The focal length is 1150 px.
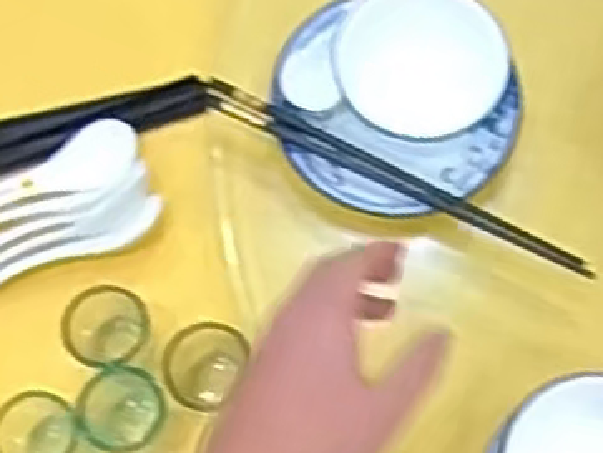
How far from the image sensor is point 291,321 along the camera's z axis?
545 mm

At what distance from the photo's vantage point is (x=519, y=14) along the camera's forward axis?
82.9 centimetres

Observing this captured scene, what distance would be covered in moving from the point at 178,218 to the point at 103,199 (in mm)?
51

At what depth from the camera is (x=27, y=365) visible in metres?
0.746

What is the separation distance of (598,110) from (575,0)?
9.2cm

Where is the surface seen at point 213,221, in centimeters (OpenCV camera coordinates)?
(-5.9, -0.3, 78.2)

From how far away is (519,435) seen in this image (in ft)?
2.150

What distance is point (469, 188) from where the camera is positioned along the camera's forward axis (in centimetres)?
74.6

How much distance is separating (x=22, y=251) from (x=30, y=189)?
0.043 meters

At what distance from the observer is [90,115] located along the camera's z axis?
0.803 metres

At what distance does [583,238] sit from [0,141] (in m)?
0.407

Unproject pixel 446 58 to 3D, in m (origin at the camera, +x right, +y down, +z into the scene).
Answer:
(0.093, -0.107, 0.732)

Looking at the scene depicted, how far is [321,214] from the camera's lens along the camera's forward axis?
784 millimetres

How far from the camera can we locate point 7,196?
31.05 inches

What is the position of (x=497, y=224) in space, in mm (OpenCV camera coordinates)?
(126, -1, 730)

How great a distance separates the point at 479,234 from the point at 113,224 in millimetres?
241

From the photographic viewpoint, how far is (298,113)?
75.9 cm

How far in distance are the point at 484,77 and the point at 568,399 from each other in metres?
0.213
